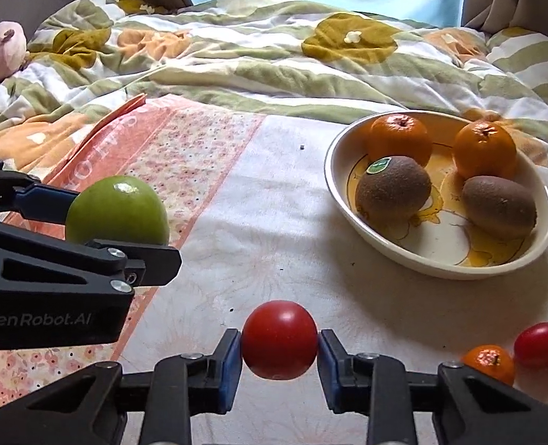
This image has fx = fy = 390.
Depth to pixel <375, 335>, please.

About 24.0 cm.

Can you tell how far pixel <229, 254> is from the camera?

About 29.4 cm.

Which one is less deep in the scene, pixel <363, 80> or pixel <2, 356>?

Pixel <2, 356>.

Give the depth of pixel <46, 316> relative to the camera.

About 8.9 cm.

i need the depth for pixel <160, 16>

About 125.5 cm.

depth of pixel <237, 266>

About 28.6 cm.

Find the distance between pixel <46, 316> and pixel <229, 254>.

About 20.7 cm.

